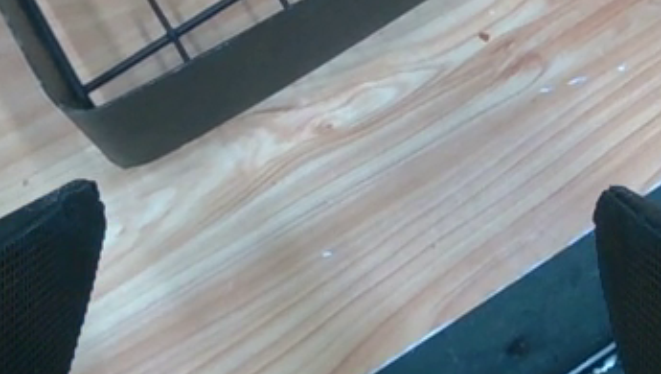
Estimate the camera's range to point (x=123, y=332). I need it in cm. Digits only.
26.1
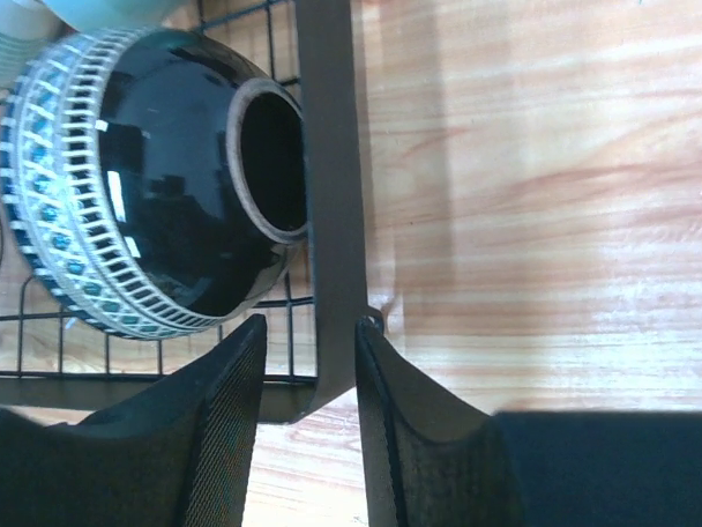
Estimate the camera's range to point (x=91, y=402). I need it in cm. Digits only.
24.5
